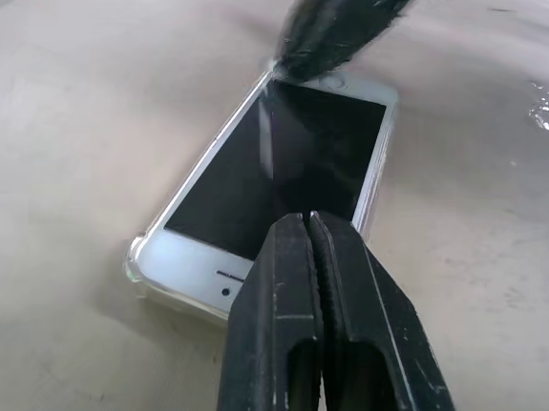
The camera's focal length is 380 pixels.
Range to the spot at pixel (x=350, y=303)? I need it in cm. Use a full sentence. The estimated depth of the spot at pixel (x=350, y=303) from the camera is 6 cm.
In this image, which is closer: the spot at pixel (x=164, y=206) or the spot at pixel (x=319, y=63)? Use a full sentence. Comparing the spot at pixel (x=164, y=206) with the spot at pixel (x=319, y=63), the nearer to the camera is the spot at pixel (x=164, y=206).
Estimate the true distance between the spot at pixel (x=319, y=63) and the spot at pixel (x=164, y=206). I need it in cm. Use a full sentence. The spot at pixel (x=319, y=63) and the spot at pixel (x=164, y=206) sit about 8 cm from each other.
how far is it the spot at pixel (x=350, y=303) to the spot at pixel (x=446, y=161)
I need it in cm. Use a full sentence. The distance of the spot at pixel (x=350, y=303) from the spot at pixel (x=446, y=161) is about 10 cm.
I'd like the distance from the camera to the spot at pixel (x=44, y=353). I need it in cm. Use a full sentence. The range from the camera to the spot at pixel (x=44, y=353) is 8 cm.
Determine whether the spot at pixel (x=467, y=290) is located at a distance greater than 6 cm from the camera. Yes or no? Yes.
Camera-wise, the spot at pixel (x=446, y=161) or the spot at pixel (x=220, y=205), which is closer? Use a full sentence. From the camera's viewpoint, the closer of the spot at pixel (x=446, y=161) and the spot at pixel (x=220, y=205) is the spot at pixel (x=220, y=205).
